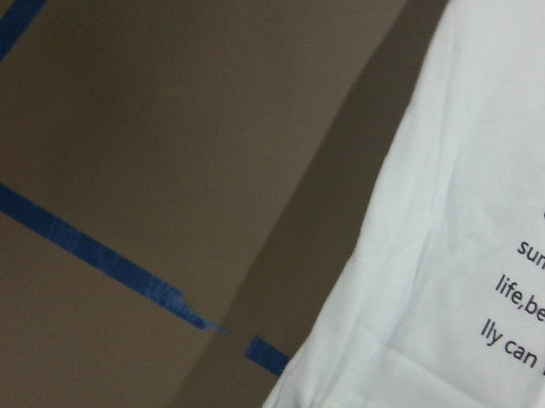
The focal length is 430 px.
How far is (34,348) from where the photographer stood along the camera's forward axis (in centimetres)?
19.7

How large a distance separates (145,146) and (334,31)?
0.109 m

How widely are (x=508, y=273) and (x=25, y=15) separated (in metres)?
0.250

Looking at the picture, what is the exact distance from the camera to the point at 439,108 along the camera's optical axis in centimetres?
18.7

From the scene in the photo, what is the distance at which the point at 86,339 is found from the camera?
0.201 meters

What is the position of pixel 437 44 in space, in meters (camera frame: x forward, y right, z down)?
(0.187, 0.071, -0.069)

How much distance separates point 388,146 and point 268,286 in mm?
94

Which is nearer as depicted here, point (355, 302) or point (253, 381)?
point (355, 302)

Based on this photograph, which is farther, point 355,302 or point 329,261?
point 329,261

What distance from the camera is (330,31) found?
21.6cm

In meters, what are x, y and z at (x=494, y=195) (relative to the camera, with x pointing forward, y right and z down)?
(0.205, 0.105, -0.004)

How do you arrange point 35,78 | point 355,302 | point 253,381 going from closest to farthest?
1. point 355,302
2. point 35,78
3. point 253,381

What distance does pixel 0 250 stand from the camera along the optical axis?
19.4 centimetres

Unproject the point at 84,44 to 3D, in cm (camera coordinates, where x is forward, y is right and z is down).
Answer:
(19.7, -8.5, -7.2)

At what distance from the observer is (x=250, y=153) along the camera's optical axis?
8.34 inches

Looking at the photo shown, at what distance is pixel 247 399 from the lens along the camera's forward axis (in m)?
0.214

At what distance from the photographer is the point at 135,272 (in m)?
0.203

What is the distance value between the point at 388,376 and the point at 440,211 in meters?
0.077

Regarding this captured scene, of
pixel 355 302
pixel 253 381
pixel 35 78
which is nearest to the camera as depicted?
pixel 355 302

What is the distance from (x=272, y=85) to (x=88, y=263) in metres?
0.121

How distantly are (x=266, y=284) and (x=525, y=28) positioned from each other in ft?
0.588

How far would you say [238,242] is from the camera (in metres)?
0.211

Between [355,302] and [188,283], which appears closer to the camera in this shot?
[355,302]
